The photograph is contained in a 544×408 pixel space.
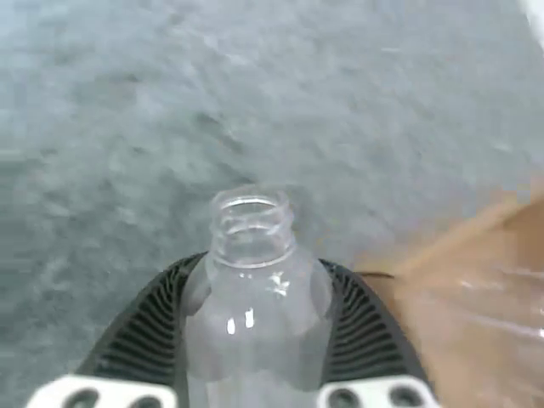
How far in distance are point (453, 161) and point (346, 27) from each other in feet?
0.44

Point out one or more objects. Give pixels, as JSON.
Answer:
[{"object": "uncapped bottle", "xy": [251, 230]}]

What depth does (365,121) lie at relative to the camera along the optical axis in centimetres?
28.2

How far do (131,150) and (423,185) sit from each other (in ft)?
0.68

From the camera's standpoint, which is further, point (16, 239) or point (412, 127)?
point (412, 127)

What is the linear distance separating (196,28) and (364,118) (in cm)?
13.0

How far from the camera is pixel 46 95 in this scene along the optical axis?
206 millimetres

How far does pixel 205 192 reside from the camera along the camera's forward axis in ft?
0.75

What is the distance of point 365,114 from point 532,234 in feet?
0.56

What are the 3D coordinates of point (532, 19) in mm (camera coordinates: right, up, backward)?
(247, 181, -374)

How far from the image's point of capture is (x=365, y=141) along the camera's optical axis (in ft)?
0.91

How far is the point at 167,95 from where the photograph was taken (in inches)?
9.05

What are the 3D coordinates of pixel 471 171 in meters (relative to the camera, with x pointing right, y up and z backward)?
(0.155, 0.027, -0.311)

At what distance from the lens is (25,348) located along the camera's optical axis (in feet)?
0.60

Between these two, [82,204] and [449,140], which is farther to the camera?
[449,140]

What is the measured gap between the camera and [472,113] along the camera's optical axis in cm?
32.4

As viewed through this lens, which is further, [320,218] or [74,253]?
[320,218]

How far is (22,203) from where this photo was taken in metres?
0.19
